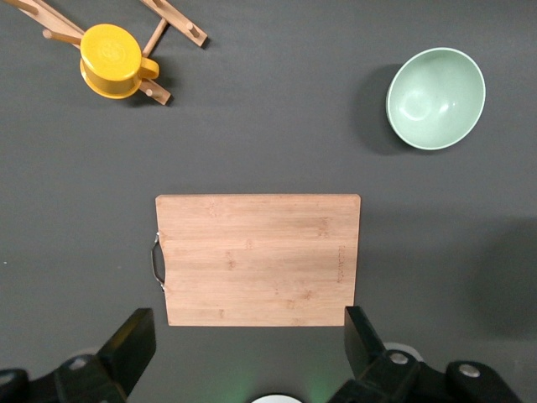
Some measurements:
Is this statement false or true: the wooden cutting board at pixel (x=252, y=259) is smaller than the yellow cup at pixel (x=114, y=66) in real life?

False

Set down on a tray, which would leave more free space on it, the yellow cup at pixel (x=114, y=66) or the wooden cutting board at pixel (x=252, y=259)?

The yellow cup

